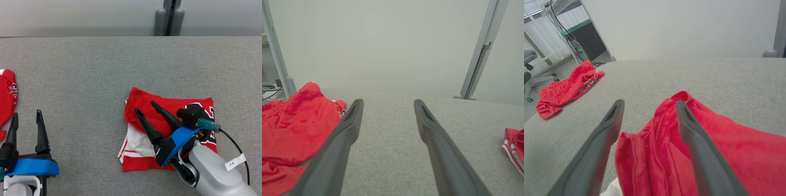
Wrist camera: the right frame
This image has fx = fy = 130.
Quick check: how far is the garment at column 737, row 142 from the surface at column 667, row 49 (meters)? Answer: ~0.672 m
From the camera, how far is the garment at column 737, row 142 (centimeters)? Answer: About 13.2 cm.
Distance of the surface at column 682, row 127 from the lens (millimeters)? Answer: It's 86 mm away.
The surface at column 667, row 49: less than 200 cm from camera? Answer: yes
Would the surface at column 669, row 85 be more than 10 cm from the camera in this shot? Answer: yes
